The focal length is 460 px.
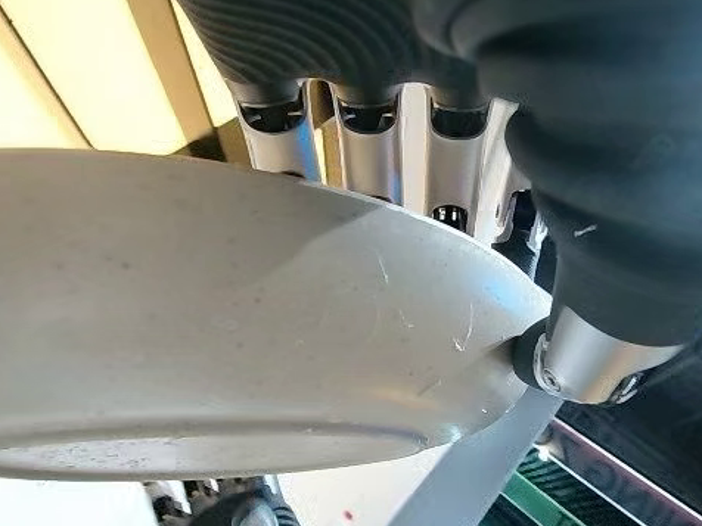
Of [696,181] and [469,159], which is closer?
[696,181]

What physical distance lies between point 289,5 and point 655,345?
0.08 meters

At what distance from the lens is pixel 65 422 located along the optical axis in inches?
3.06

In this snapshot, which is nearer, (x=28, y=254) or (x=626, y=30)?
(x=626, y=30)

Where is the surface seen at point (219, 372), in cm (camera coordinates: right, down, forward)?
(-2.1, 1.8, 7.5)

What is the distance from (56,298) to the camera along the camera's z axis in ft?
0.22

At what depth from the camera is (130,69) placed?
0.75m

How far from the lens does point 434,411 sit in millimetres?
103

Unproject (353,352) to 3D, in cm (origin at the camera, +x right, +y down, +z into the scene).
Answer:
(0.0, 1.7, 8.4)

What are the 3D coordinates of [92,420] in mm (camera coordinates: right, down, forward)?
(-42, 26, 78)

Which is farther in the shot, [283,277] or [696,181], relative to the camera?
[283,277]

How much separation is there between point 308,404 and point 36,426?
0.141ft

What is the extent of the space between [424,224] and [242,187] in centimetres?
3.4

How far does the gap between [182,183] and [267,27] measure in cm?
3.2

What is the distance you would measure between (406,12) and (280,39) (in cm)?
2.4

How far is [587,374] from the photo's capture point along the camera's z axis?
90mm

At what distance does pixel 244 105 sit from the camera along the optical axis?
0.12m

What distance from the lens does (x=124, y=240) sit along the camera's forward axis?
7.0 centimetres

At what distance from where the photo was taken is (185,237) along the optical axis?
72 millimetres

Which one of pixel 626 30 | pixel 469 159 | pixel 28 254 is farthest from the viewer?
pixel 469 159

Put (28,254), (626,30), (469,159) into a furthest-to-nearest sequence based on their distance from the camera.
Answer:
(469,159)
(28,254)
(626,30)

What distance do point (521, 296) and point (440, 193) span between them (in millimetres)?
54

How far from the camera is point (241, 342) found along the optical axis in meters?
0.08
